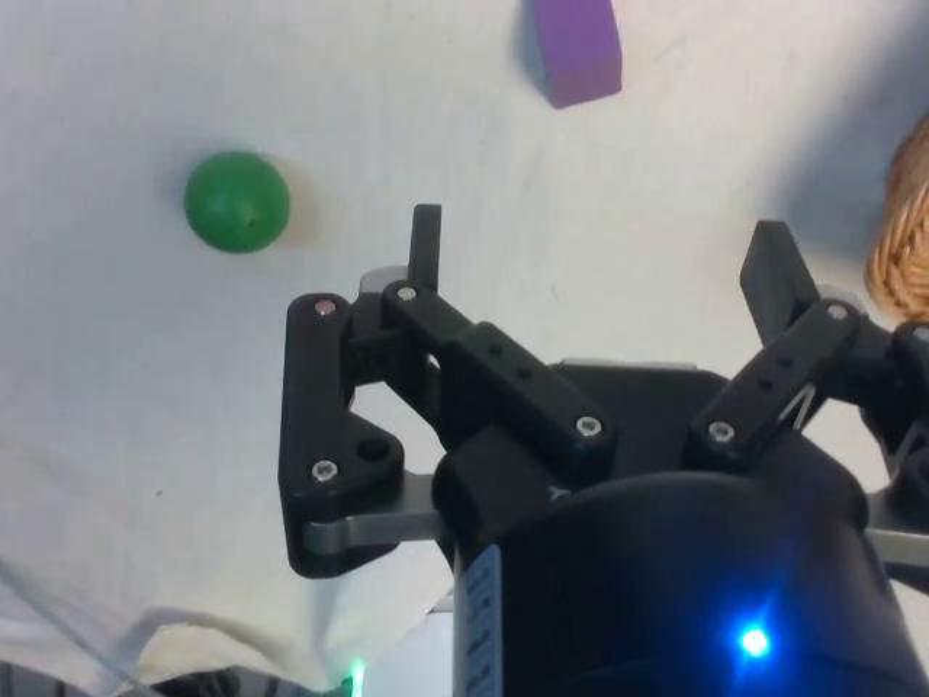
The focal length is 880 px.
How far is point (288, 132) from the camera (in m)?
0.389
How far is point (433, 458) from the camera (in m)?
0.523
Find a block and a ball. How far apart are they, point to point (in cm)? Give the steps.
Block: at (576, 48), depth ≈ 33.4 cm
Ball: at (235, 201), depth ≈ 36.7 cm
Offset in the image plane ≈ 14.6 cm
Depth offset = 36.7 - 33.4 = 3.3 cm
Total distance = sqrt(offset in the image plane^2 + depth offset^2) = sqrt(14.6^2 + 3.3^2) = 15.0 cm
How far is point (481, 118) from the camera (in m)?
0.384
